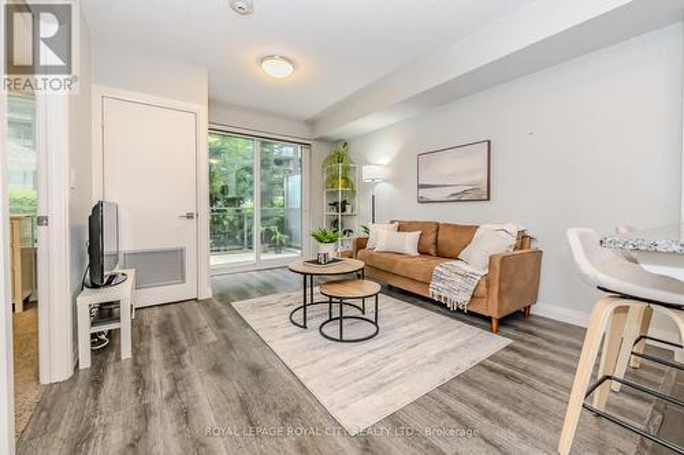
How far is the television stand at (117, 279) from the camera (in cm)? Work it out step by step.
Endpoints: (104, 281), (127, 276)
Real size ≈ 17.5 cm
Size in the image = √((127 - 104)² + (281 - 276)²) = 24 px
Focal length ≈ 300 px
Depth = focal length · real size / size in the image = 300 · 17.5 / 24 = 218.8 cm
